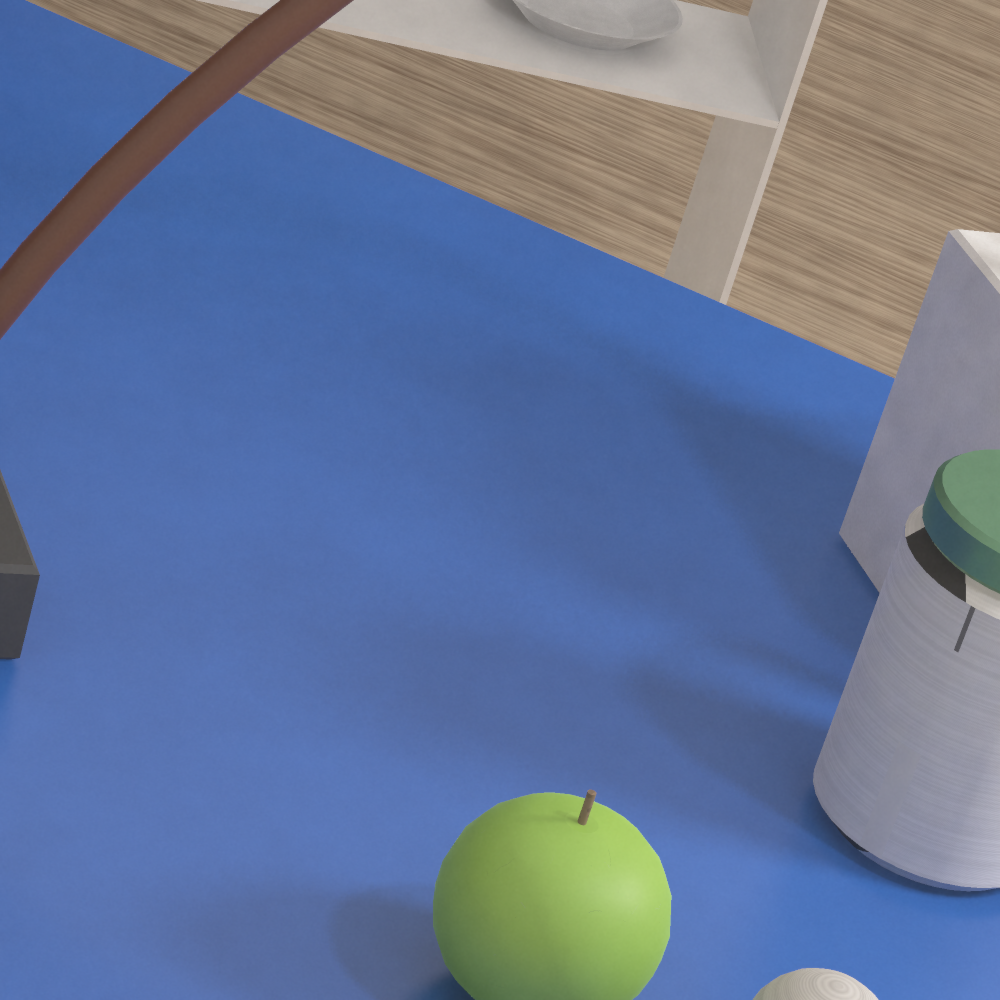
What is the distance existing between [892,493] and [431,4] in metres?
1.576

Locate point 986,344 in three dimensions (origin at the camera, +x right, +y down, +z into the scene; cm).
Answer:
(15.9, -5.1, 124.3)

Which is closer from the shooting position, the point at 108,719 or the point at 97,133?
the point at 108,719

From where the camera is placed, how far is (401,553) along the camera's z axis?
1.241 meters

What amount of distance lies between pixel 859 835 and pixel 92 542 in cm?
25.7

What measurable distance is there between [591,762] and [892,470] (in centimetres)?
19.2

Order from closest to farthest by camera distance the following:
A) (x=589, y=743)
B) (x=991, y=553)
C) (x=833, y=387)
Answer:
1. (x=991, y=553)
2. (x=589, y=743)
3. (x=833, y=387)

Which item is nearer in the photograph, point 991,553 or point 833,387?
point 991,553

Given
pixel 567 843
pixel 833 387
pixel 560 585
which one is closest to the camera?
pixel 567 843

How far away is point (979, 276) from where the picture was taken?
1.249 meters

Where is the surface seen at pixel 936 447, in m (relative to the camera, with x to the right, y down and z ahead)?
(0.146, -0.018, 1.269)

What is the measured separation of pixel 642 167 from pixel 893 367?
35.3cm

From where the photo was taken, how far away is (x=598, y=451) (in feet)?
4.386

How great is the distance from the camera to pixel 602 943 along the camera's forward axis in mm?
1009

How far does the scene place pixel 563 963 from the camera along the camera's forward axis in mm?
1008

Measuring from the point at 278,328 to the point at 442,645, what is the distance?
0.197 meters

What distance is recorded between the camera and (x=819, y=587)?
129.5 centimetres

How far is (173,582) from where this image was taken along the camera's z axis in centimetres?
118.9

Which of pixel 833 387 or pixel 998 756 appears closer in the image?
pixel 998 756

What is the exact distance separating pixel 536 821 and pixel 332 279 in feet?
1.367

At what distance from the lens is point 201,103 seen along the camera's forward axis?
1103mm

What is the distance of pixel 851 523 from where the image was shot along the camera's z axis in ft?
4.331

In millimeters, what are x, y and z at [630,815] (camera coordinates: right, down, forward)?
(39, 95, 1144)
